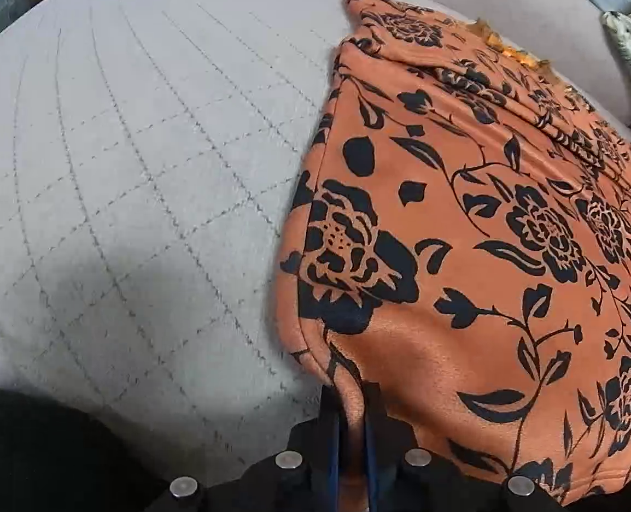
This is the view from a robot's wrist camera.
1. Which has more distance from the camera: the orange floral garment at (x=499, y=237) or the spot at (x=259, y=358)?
the orange floral garment at (x=499, y=237)
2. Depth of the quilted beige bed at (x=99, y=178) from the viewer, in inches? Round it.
5 in
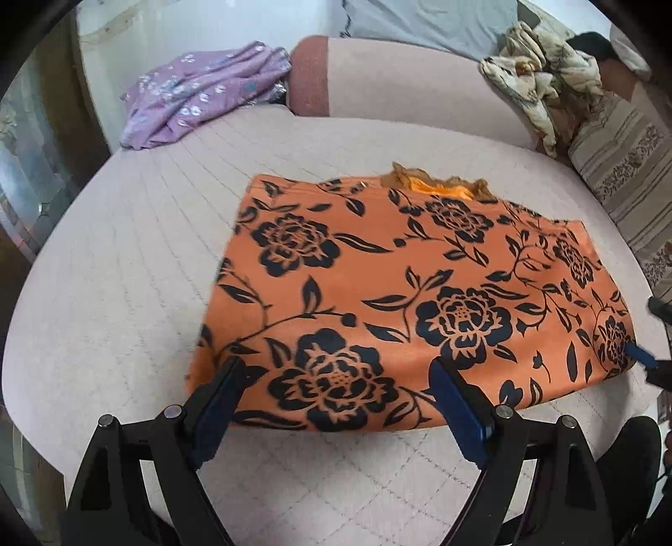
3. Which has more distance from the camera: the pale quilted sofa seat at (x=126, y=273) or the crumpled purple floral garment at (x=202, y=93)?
the crumpled purple floral garment
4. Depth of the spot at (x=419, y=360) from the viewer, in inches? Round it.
6 in
